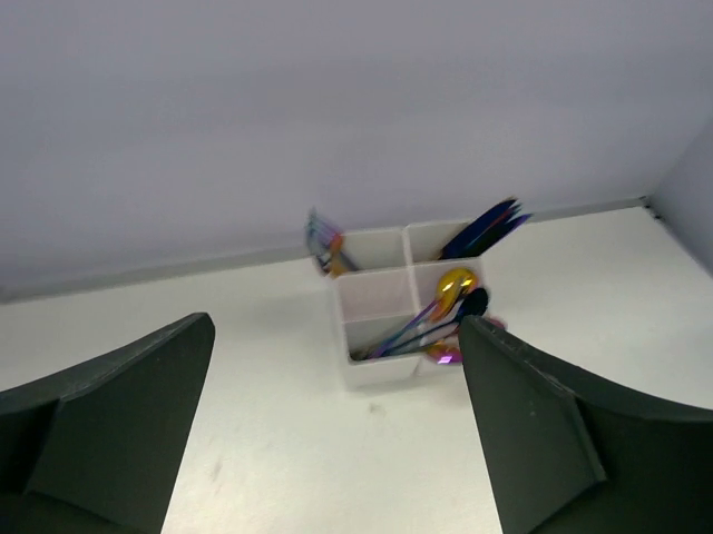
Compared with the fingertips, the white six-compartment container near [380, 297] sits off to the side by 0.040 m right.
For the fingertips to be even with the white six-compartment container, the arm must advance 0.251 m.
